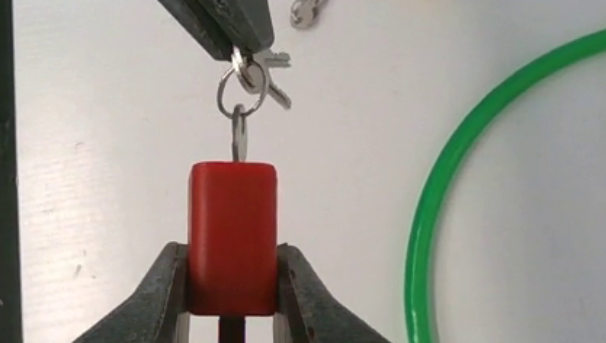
depth of the spot at column 106, row 23
[centimeters] 38.9 centimeters
What distance is the spot at column 411, row 87 from the camera at in centimeters? 37.5 centimeters
How far is the spot at column 308, row 188 from where the picture was taken in centimeters? 35.9 centimeters
